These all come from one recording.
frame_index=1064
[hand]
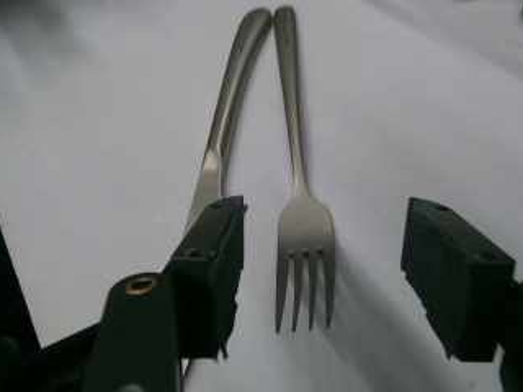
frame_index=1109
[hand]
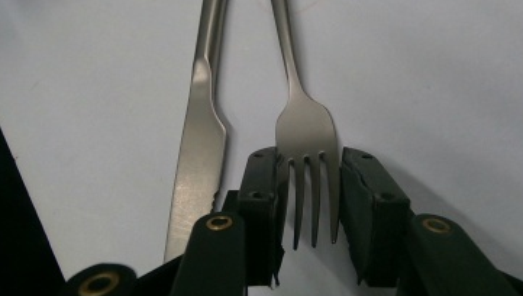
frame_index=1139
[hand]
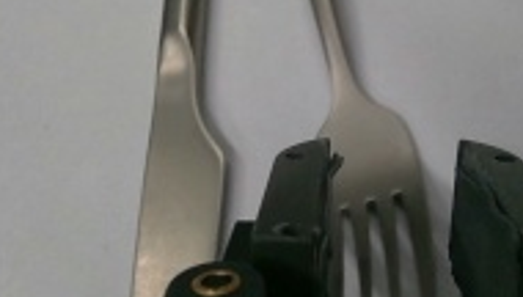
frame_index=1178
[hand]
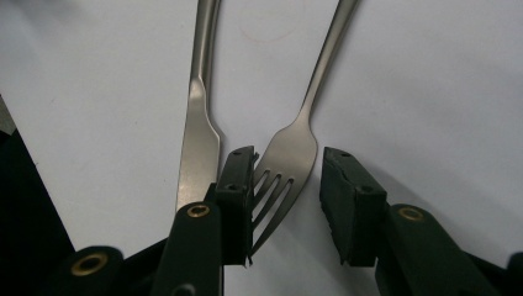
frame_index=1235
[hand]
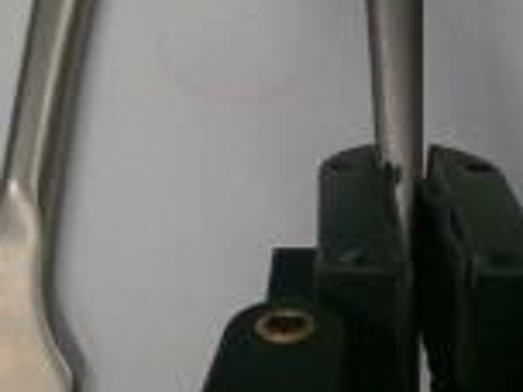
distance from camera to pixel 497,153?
About 140 millimetres
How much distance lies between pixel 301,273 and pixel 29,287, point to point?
About 83 millimetres
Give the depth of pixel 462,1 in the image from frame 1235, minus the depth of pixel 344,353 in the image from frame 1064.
28 millimetres
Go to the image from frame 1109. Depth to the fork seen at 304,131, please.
About 120 millimetres
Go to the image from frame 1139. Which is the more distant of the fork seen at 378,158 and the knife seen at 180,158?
The knife
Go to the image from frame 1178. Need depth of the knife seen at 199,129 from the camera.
About 140 millimetres
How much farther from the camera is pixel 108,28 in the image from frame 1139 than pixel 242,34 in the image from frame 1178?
24 millimetres
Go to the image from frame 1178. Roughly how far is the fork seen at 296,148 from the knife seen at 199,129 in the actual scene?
About 53 millimetres
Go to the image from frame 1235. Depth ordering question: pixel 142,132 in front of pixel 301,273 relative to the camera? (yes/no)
No
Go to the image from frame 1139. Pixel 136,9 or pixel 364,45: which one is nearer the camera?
Pixel 364,45
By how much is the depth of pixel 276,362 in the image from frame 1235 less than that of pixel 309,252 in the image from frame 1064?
76 millimetres
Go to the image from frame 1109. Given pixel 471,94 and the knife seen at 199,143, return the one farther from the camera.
The knife seen at 199,143
